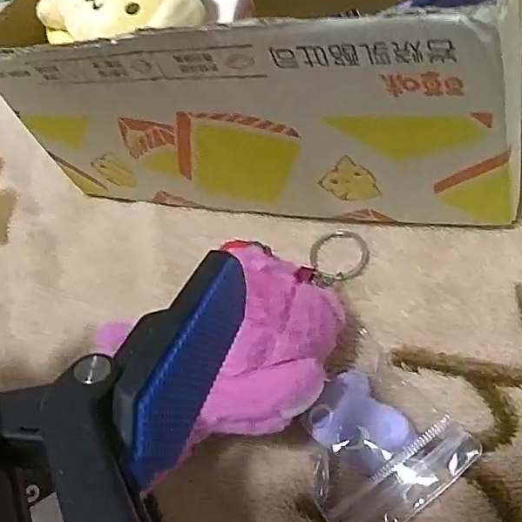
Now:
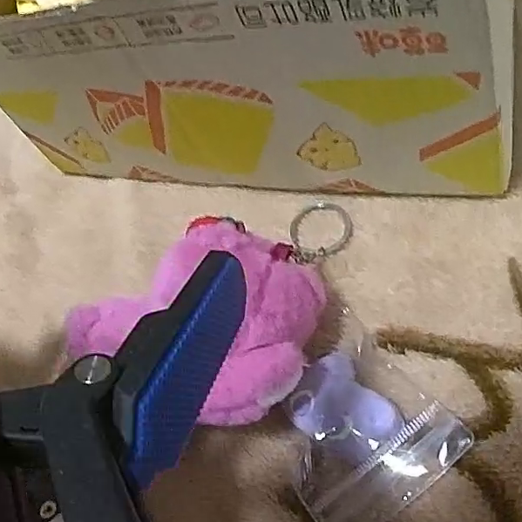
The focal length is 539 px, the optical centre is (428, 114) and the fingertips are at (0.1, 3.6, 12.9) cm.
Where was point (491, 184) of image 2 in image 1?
[500, 215]
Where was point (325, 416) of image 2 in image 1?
[342, 428]
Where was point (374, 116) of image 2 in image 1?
[393, 151]
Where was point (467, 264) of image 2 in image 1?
[477, 289]
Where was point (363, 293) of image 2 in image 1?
[379, 315]
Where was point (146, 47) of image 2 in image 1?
[181, 81]
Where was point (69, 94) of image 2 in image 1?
[99, 121]
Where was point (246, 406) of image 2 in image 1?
[270, 417]
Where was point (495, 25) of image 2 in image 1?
[508, 71]
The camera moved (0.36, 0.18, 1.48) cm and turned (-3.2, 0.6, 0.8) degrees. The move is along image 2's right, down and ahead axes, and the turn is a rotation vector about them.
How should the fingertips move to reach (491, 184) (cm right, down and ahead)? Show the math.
Match in image 1: (500, 215)
Lens distortion: small
Without the rotation = (500, 215) rotated by (3.2, -0.6, -0.8) degrees = (495, 183)
Parallax in x = 495 - 491 = 4 px, too small to triangulate
Depth ~ 19.7 cm
Right of the camera = (x - centre x) * depth / focal length = (491 - 428) * 19.7 / 539 = 2.3 cm
Down from the camera = (y - centre y) * depth / focal length = (184 - 114) * 19.7 / 539 = 2.6 cm
Offset = (right, down, depth) - fingertips = (2.3, 2.6, 19.7) - (0.1, 3.6, 12.9) = (2.2, -1.0, 6.8) cm
Would the fingertips close on that exact spot? no
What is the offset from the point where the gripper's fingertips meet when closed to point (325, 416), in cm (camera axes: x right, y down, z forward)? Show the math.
Match in image 1: (342, 428)
Lens distortion: too large to triangulate
Depth ~ 15.1 cm
Right of the camera ~ -3.3 cm
Down from the camera ~ 9.7 cm
Offset = (right, down, depth) - fingertips = (-3.3, 9.7, 15.1) - (0.1, 3.6, 12.9) = (-3.4, 6.1, 2.2) cm
Would the fingertips close on that exact spot? no
